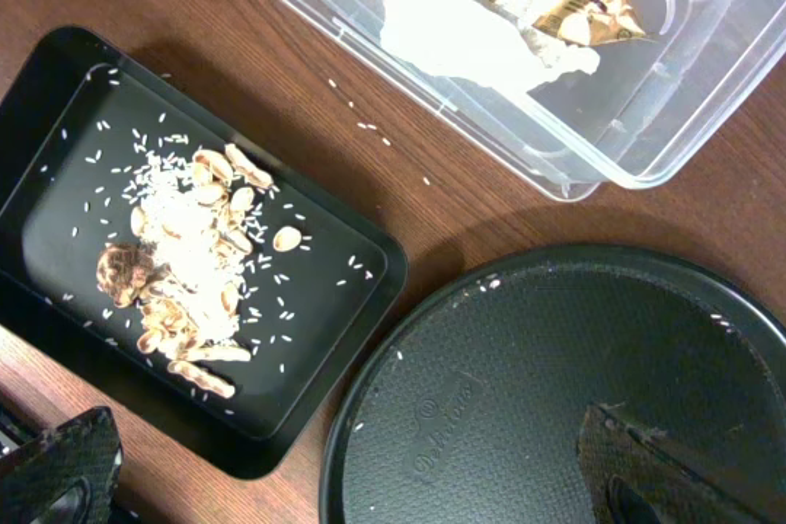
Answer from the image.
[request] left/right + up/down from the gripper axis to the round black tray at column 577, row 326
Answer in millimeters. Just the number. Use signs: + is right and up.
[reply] [+159, -116]
